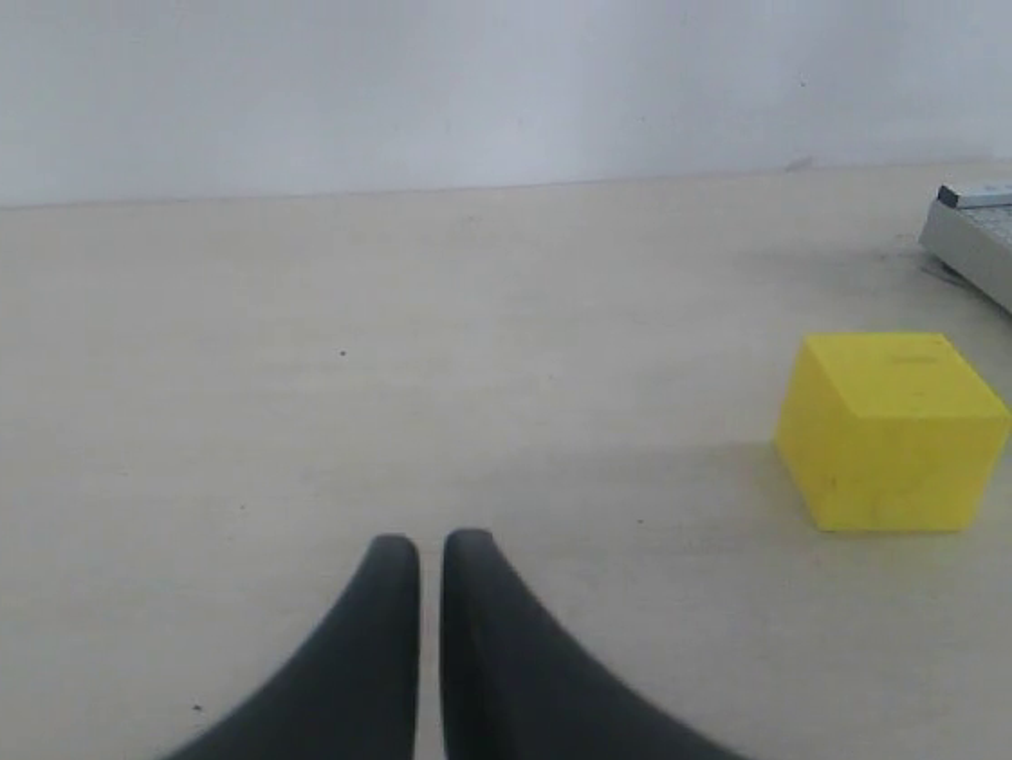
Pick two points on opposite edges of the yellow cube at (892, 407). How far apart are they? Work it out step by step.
True span ≈ 8.5 cm
Opposite edges: (892, 333), (892, 531)
Span in pixels = 531 - 333 = 198 px
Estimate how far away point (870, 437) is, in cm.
34.5
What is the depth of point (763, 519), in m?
0.378
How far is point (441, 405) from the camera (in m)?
0.449
